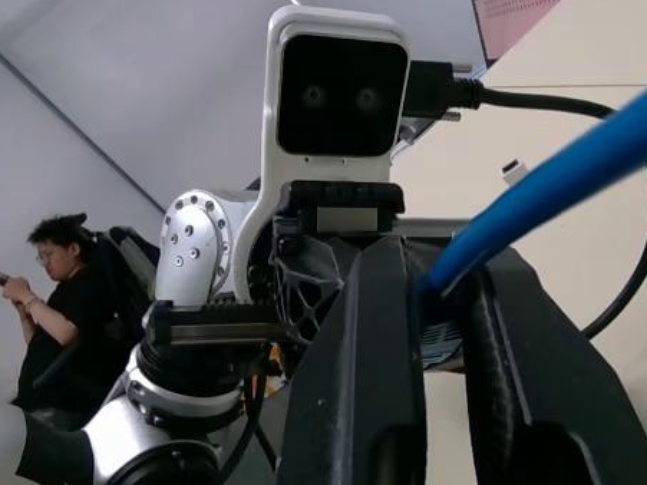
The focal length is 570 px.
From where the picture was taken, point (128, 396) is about 32.4 cm away.
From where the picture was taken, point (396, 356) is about 6.4 cm away.
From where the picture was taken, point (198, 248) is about 26.7 cm away.
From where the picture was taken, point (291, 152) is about 18.5 cm away.
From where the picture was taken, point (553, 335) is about 6.7 cm away.
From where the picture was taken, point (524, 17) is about 91.0 cm away.
